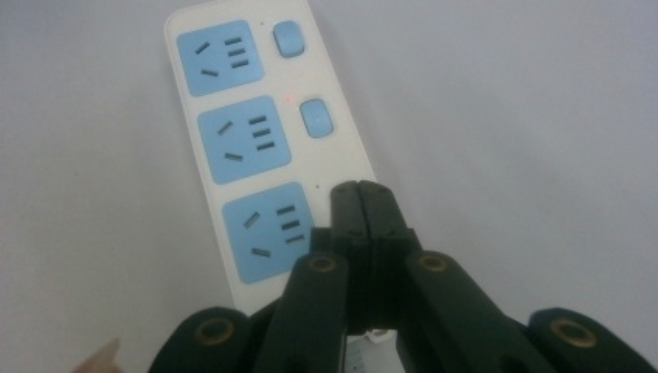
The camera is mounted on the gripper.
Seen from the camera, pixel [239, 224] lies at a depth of 13.8 cm.
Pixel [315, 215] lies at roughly 14.0 cm from the camera.
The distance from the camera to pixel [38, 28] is 18.6 cm.
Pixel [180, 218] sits 16.6 cm from the camera.
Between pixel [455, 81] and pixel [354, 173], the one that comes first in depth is pixel [354, 173].
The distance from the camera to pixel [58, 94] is 17.8 cm.
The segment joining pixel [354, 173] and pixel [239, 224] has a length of 5.3 cm.
